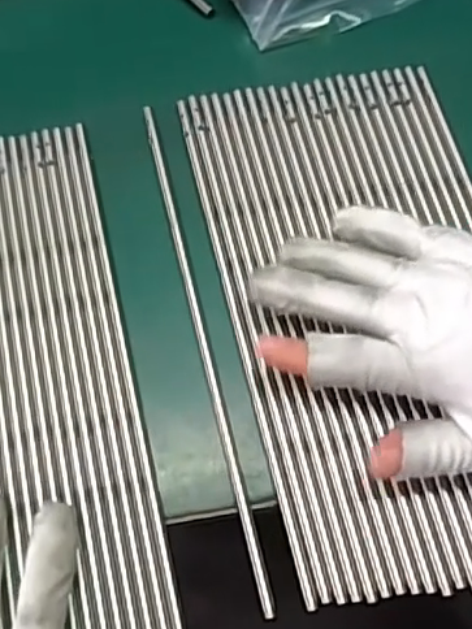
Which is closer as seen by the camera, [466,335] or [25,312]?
[466,335]

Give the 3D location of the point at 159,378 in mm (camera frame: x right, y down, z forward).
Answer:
(-36, 30, 353)

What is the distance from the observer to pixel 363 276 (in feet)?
1.094

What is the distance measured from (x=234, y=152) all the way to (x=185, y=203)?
1.48 inches

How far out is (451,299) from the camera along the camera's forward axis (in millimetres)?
316

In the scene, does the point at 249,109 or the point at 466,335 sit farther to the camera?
the point at 249,109

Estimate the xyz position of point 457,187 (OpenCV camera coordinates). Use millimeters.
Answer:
(109, -63, 379)

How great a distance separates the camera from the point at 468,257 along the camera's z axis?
0.332 m

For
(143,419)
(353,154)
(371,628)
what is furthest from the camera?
(371,628)

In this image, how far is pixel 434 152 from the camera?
0.386 meters

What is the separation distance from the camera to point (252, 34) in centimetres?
41.3

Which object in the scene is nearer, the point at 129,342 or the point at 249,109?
the point at 129,342

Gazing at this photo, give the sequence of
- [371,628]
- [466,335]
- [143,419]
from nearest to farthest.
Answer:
[466,335] < [143,419] < [371,628]

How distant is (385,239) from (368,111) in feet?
0.284

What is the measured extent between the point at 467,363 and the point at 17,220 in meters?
0.226

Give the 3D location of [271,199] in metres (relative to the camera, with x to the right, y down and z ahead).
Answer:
(0.017, -0.058, 0.379)

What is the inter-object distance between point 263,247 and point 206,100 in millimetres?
90

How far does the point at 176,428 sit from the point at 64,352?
0.065 metres

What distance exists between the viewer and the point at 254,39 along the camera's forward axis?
41.4cm

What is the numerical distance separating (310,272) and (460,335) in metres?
0.069

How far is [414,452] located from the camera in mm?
305

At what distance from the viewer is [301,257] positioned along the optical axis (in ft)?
1.112

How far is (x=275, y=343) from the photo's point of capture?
32.2 centimetres
